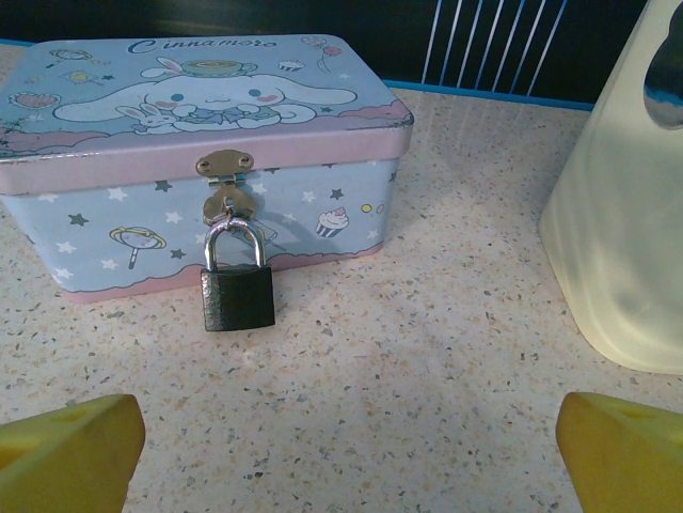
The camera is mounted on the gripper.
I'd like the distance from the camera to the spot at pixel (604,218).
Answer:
20 cm
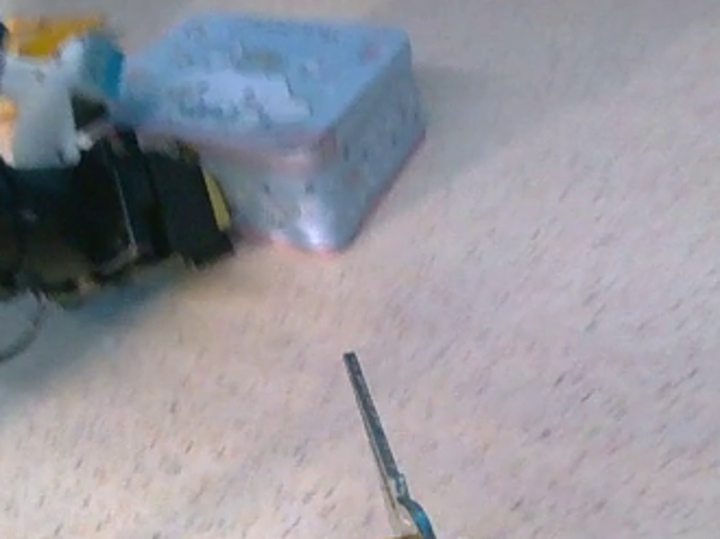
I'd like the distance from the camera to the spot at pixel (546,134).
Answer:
54 cm
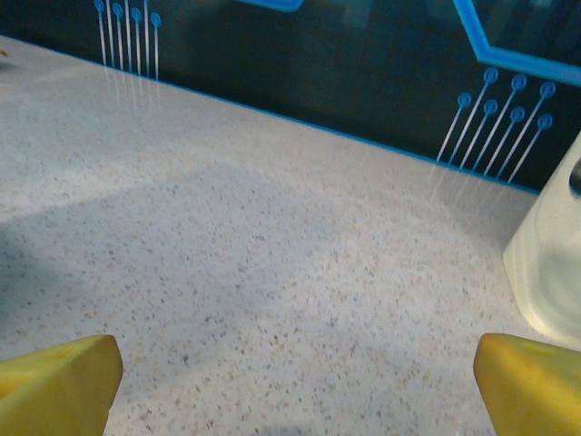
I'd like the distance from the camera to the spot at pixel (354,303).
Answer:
27 cm
